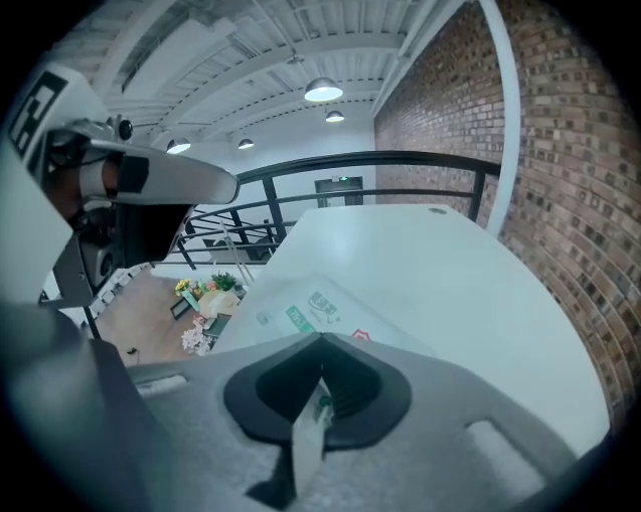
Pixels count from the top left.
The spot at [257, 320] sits 20.9 cm from the camera.
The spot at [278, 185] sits 605.2 cm from the camera.
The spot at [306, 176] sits 578.5 cm from the camera.
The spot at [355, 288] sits 23.5 cm from the camera.
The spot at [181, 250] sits 147.7 cm from the camera.
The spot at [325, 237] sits 39.3 cm from the camera.
